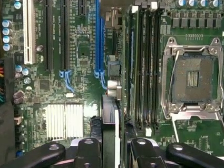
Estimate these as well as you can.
Which object lies further away from the lens, the green motherboard at (x=81, y=64) or the gpu at (x=110, y=122)?
[1] the gpu
[2] the green motherboard
2
Edge to edge, how wide is the CPU socket at (x=194, y=77)?
[1] 3.2 cm
[2] 4.9 cm
[3] 7.6 cm
3
What's the z-distance of the CPU socket at (x=194, y=77) from the camera?
[1] 12.3 cm
[2] 25.6 cm
2
What's the 3D distance the green motherboard at (x=81, y=64) to the gpu at (x=110, y=122)?
[1] 12.8 cm
[2] 25.5 cm
1
